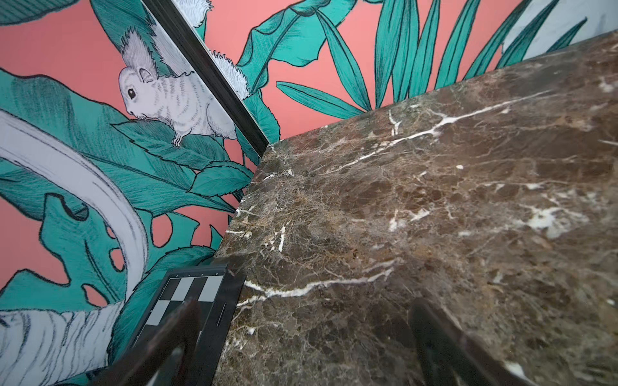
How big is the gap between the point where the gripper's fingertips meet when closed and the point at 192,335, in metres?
0.045

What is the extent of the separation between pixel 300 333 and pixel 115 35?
1.525ft

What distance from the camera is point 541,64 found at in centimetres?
28.0

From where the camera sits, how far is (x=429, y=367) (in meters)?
0.082

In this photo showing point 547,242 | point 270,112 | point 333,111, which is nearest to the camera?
point 547,242

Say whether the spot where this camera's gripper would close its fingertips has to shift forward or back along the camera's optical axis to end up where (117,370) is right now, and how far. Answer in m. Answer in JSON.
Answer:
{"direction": "back", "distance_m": 0.034}

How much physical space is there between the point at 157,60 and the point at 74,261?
31.6cm

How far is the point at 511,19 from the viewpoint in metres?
0.305

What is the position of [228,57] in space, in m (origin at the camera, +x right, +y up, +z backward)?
(-0.150, 0.243, -0.438)

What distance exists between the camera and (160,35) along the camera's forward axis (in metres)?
0.392

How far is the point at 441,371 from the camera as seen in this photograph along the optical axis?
0.078 meters

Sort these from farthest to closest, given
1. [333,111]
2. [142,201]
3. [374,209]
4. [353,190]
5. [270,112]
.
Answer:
1. [270,112]
2. [333,111]
3. [142,201]
4. [353,190]
5. [374,209]

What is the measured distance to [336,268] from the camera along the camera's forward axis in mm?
239

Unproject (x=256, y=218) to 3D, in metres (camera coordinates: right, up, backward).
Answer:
(-0.078, -0.051, -0.367)

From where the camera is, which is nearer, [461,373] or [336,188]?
[461,373]

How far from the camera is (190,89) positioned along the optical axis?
0.427 m

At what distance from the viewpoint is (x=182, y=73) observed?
0.418m

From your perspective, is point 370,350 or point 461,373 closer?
point 461,373

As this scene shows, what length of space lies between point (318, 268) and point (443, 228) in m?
0.135

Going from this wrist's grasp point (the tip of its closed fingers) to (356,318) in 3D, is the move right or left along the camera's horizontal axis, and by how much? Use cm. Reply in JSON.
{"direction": "right", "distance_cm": 5.1}

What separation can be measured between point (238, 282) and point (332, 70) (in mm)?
371

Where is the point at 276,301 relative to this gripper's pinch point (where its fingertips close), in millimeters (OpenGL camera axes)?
(-29, -73, -155)

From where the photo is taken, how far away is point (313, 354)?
197 mm

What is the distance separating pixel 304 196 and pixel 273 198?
0.215ft

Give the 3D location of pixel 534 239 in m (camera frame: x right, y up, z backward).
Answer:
(0.186, -0.040, -0.174)

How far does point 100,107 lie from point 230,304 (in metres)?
0.305
